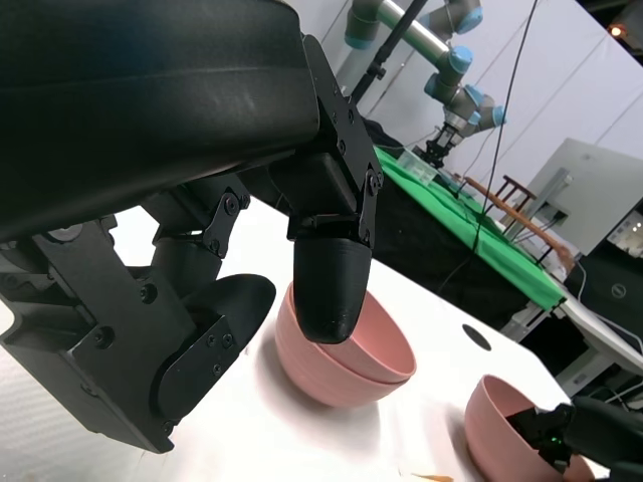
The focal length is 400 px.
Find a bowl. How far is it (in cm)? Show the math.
Position in the image: (313, 371)
Edge pixels: (276, 321), (372, 401)
Size in the image = √((372 - 276)² + (401 - 321)²) = 125 px
True size ≈ 8.9 cm
Distance = focal length · true size / size in the image = 400 · 8.9 / 125 = 28.5 cm
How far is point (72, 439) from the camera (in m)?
0.18
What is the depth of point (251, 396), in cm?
27.0
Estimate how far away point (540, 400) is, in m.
0.59
